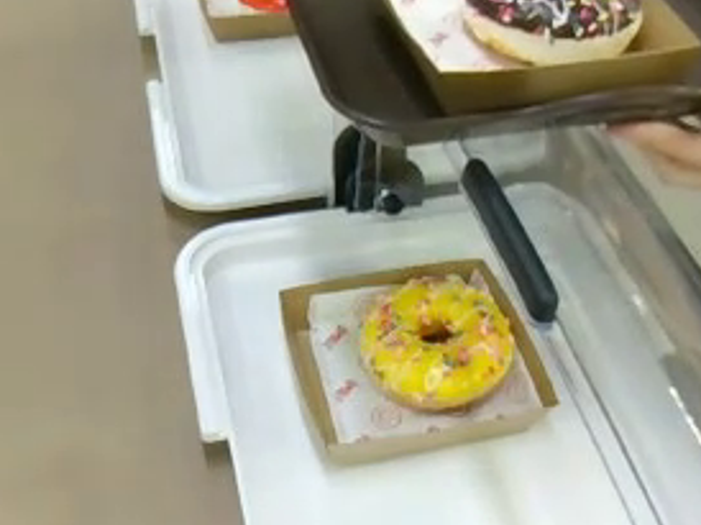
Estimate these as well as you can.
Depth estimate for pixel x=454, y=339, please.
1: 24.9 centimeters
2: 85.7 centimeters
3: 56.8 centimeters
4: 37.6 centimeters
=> 3
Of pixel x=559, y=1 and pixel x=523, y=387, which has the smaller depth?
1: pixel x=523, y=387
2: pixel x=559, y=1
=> 2
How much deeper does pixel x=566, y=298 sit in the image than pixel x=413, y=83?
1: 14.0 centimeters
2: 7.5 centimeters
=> 1
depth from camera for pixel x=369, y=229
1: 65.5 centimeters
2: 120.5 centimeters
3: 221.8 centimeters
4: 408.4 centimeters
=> 1
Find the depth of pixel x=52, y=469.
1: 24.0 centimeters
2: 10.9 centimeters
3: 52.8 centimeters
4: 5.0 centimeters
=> 3
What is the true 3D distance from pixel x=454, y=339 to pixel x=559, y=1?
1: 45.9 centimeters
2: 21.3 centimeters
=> 2
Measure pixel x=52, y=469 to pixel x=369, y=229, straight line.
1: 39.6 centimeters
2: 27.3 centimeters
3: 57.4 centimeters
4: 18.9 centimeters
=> 2
